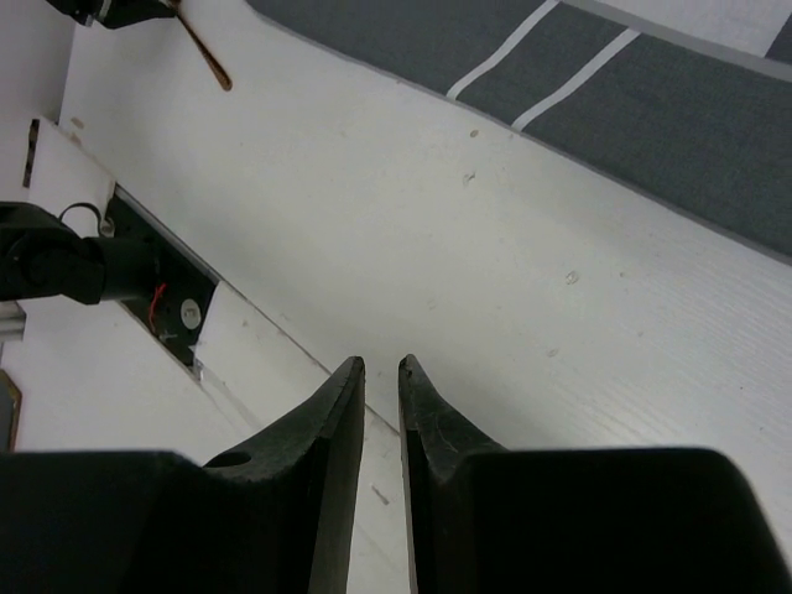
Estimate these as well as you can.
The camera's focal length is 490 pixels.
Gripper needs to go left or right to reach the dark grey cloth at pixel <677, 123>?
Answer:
right
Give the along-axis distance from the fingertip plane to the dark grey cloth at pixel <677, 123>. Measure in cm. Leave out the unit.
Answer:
14.0
